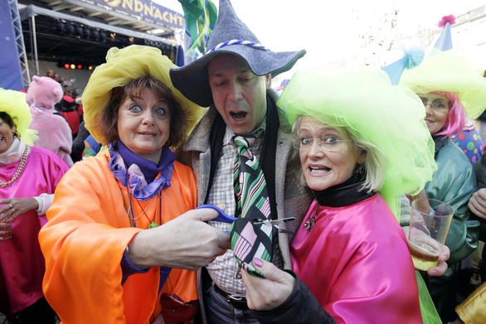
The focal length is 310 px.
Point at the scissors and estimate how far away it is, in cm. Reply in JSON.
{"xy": [221, 215], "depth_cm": 70.6}
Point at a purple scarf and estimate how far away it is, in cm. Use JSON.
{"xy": [141, 171], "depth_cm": 93.6}
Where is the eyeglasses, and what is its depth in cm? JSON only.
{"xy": [322, 143], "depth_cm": 82.4}
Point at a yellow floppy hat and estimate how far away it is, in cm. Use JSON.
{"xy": [122, 76], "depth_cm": 96.9}
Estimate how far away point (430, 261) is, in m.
0.860
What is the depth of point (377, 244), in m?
0.725
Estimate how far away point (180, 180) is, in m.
1.002
